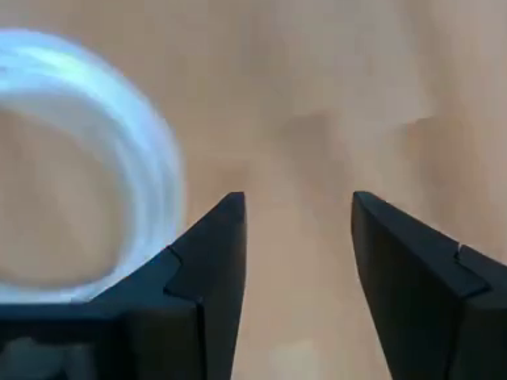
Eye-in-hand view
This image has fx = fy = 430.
Lateral shift needed to align the end effector with the white coil? Report lengths in cm.
It comes to 11.6 cm to the left.
How far ahead of your fingertips is the white coil, counting only the way the gripper faces? Report lengths in cm.
About 8.2 cm along the axis.
need the TCP aimed at the white coil, camera frame up or down?
Shift up, then it points at the white coil.
